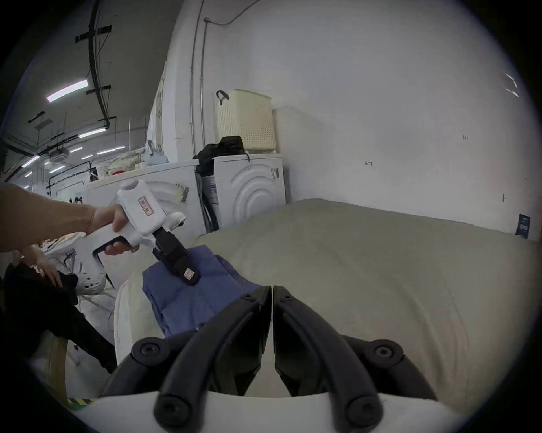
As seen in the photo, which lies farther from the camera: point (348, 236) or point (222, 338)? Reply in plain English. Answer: It's point (348, 236).
